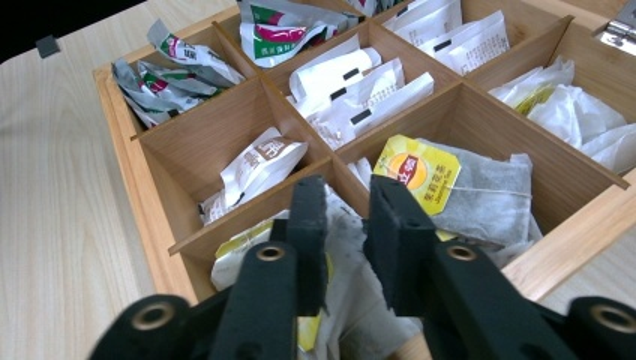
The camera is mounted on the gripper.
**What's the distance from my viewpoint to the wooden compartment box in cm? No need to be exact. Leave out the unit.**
12

